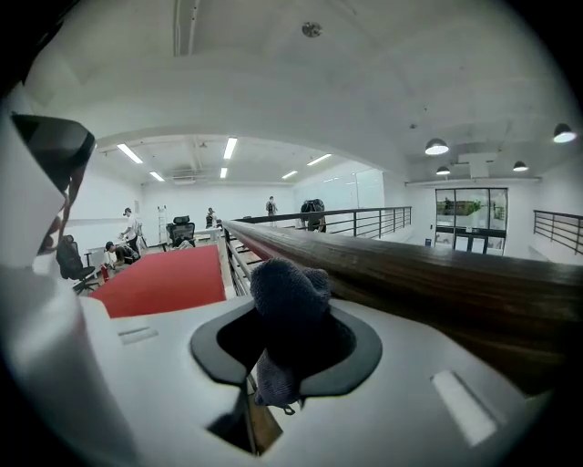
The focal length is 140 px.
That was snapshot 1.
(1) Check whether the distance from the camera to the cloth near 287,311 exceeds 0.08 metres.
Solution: Yes.
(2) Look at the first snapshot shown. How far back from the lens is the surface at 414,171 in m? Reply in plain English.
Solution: The surface at 414,171 appears at a camera distance of 4.25 metres.
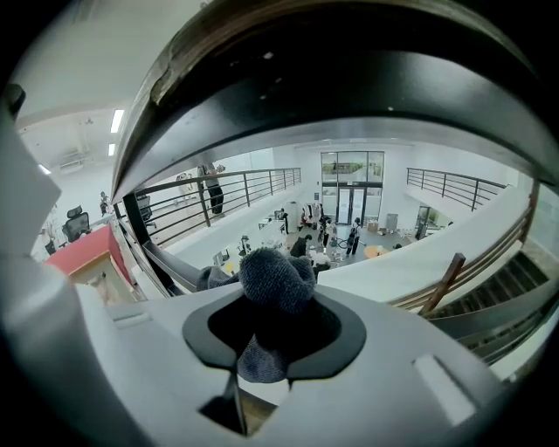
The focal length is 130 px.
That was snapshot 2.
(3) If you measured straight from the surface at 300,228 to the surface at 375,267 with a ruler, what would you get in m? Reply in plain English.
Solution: The straight-line distance between the surface at 300,228 and the surface at 375,267 is 6.09 metres.
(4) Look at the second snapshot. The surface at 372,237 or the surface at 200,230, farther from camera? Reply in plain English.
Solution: Of the pair the surface at 372,237 and the surface at 200,230, the one farther out is the surface at 372,237.
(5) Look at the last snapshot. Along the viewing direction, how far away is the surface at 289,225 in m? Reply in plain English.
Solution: From the lens, the surface at 289,225 is about 7.24 metres away.
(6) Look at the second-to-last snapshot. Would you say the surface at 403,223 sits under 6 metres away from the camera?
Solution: Yes.
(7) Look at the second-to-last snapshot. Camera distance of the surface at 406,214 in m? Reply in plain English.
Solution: From where the picture was taken, the surface at 406,214 is about 4.50 metres away.
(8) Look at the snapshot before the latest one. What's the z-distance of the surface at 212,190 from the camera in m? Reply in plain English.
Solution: The camera is separated from the surface at 212,190 by 5.75 metres.
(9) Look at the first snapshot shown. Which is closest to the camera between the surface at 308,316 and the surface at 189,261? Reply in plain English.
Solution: Between the surface at 308,316 and the surface at 189,261, the one more in the foreground is the surface at 308,316.
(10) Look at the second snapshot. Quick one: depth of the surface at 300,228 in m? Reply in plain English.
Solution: The distance from the camera to the surface at 300,228 is 7.40 metres.
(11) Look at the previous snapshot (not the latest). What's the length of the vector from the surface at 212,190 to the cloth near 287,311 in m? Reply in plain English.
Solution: The surface at 212,190 and the cloth near 287,311 are 6.95 metres apart.
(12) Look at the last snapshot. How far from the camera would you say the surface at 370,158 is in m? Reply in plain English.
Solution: The camera is separated from the surface at 370,158 by 5.22 metres.
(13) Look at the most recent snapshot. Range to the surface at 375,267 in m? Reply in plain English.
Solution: The estimated depth of the surface at 375,267 from the camera is 1.31 metres.
